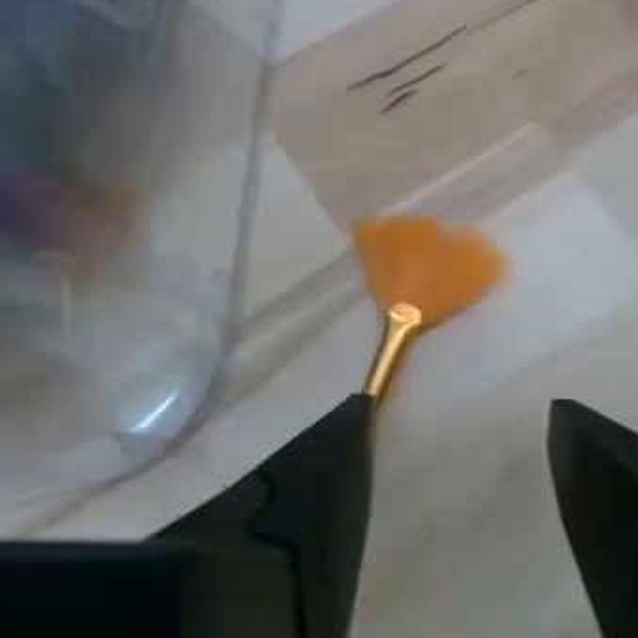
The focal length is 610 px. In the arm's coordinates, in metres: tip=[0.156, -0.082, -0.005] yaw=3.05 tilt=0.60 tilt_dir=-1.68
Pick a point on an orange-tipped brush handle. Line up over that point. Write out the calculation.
Orange-tipped brush handle: at (403, 317)
Spot straight below the gripper: (459, 427)
Offset right in the image ≈ -0.012 m
Offset up in the image ≈ 0.022 m
Image right, in the arm's axes = (cos(yaw), sin(yaw)) = (cos(3.05), sin(3.05)) = (-0.996, 0.091)
Image up, in the arm's axes = (-sin(yaw), cos(yaw)) = (-0.091, -0.996)
Move = offset right · image right + offset up · image up = -0.012 · (-0.996, 0.091) + 0.022 · (-0.091, -0.996) = (0.010, -0.023) m
Target = tip + move = (0.156, -0.082) + (0.010, -0.023) = (0.166, -0.105) m
Distance to move = √(0.010² + (-0.023)²) = 0.025 m
Lined up to begin with (within 0.02 m)? 0.025 ≥ 0.02, so no
